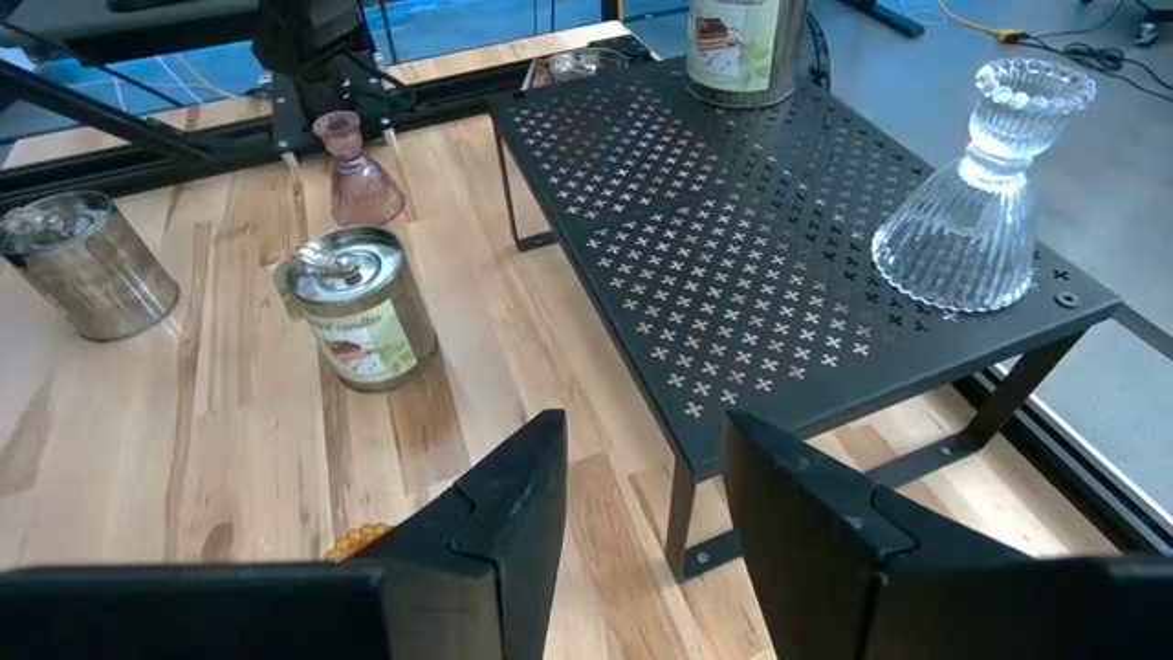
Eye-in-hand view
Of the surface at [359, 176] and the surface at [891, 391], the surface at [891, 391] is higher.
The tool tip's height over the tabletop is twenty-four centimetres.
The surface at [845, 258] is thirteen centimetres above the tabletop.
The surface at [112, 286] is four centimetres above the tabletop.
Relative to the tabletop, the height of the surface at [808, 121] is thirteen centimetres.
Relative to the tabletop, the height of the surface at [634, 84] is thirteen centimetres.
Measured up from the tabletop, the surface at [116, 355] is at zero centimetres.
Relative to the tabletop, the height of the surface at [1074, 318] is thirteen centimetres.
